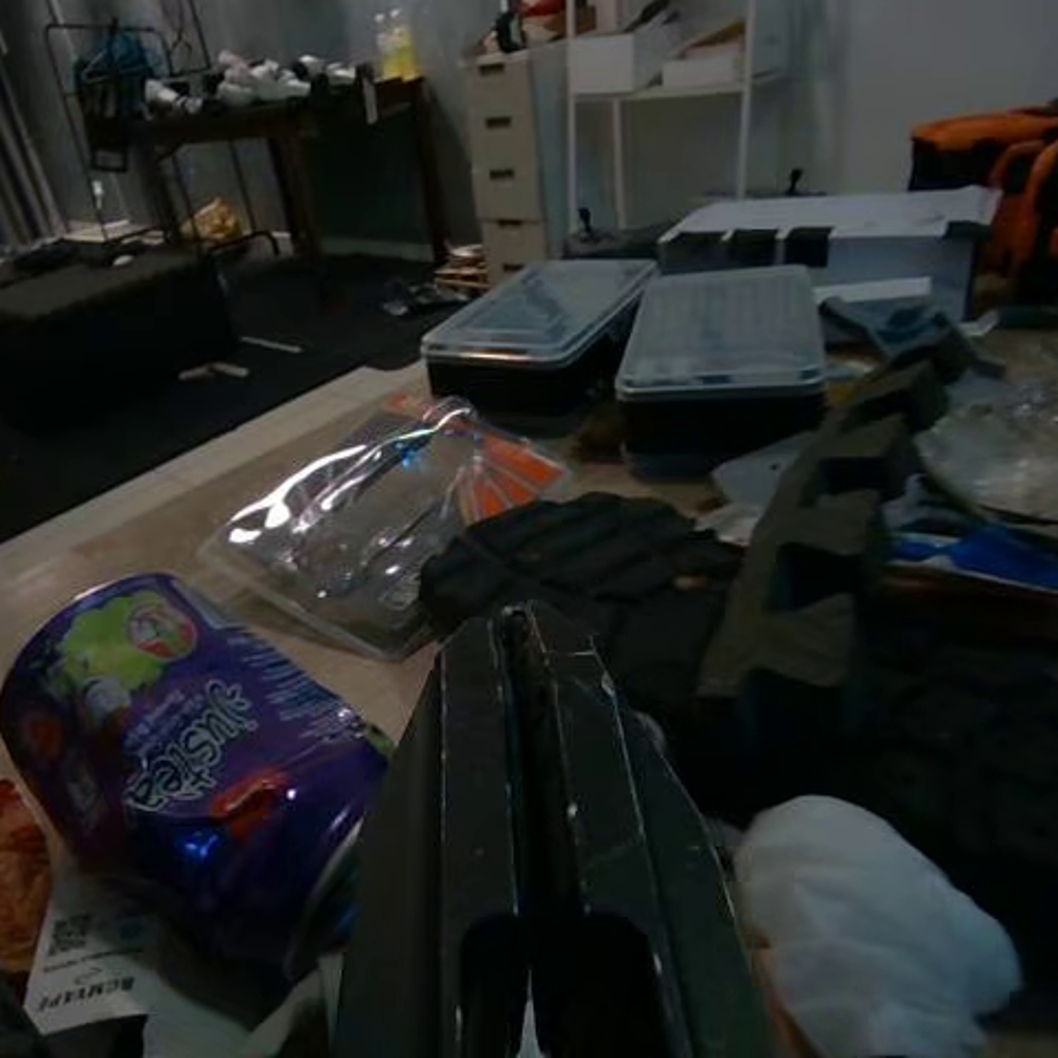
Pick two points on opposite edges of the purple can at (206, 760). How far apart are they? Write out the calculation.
Physical size ≈ 6.8 cm
Edge pixels: (123, 880), (281, 654)
Size in pixels = √((281 - 123)² + (880 - 654)²) = 276 px
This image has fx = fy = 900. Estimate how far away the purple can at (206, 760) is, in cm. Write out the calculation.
Distance from the camera = focal length · physical size / size in pixels = 900 · 6.8 / 276 = 22.2 cm
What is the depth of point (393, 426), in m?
0.402
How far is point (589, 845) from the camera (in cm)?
6.8
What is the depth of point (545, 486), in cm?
37.1
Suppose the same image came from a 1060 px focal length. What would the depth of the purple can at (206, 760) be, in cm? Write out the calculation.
Distance from the camera = focal length · physical size / size in pixels = 1060 · 6.8 / 276 = 26.1 cm
